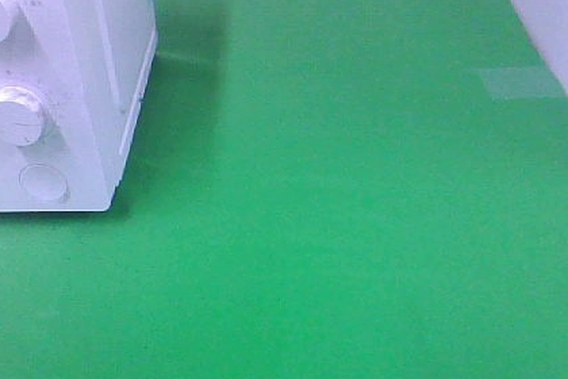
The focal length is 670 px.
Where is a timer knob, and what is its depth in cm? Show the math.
Position in the image: (18, 118)
Edge pixels: (6, 140), (30, 92)
Apparent size = sqrt((30 - 6)**2 + (140 - 92)**2) = 54 px
Physical size ~ 3.7 cm
Distance from the camera = focal length * physical size / apparent size = 670 * 3.7 / 54 = 45.9 cm
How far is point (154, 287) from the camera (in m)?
0.49
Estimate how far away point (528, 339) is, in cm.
44.8
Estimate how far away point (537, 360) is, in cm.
43.5
